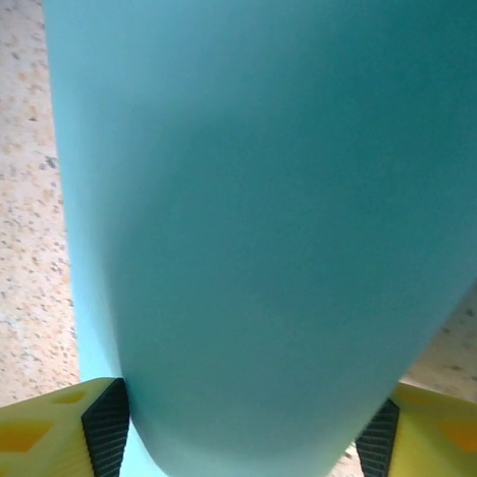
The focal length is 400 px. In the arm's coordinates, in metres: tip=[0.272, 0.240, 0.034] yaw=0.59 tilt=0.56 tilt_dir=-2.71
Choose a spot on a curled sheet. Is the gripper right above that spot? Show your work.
Curled sheet: pixel (294, 204)
Going straight down, the gripper lands at: (239, 396)
Error right in the picture ≈ 0.009 m
Error up in the picture ≈ 0.046 m
Picture right, in the arm's axes = (cos(yaw), sin(yaw)) = (cos(0.59), sin(0.59)) = (0.831, 0.556)
Picture up, in the arm's axes = (-sin(yaw), cos(yaw)) = (-0.556, 0.831)
Move = error right × picture right + error up × picture up = 0.009 × (0.831, 0.556) + 0.046 × (-0.556, 0.831) = (-0.018, 0.043) m
Goal = tip + move = (0.272, 0.240) + (-0.018, 0.043) = (0.254, 0.283) m
Length of the move = √((-0.018)² + 0.043²) = 0.047 m
Lined up (within 0.02 m)? 0.047 ≥ 0.02, so no
